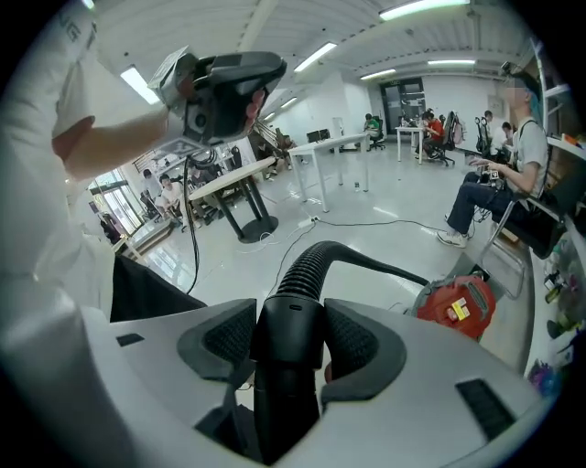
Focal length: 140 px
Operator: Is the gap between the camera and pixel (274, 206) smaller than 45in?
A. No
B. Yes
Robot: A. No
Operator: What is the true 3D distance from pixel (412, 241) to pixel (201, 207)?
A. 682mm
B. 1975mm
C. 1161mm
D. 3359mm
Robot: D. 3359mm
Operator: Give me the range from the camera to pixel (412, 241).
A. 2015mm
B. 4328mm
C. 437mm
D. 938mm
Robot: D. 938mm
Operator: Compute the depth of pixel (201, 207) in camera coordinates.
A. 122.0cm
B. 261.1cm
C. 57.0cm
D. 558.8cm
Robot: B. 261.1cm
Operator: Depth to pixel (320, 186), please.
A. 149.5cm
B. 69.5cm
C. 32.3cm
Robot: A. 149.5cm
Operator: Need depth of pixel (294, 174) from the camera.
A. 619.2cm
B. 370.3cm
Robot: B. 370.3cm
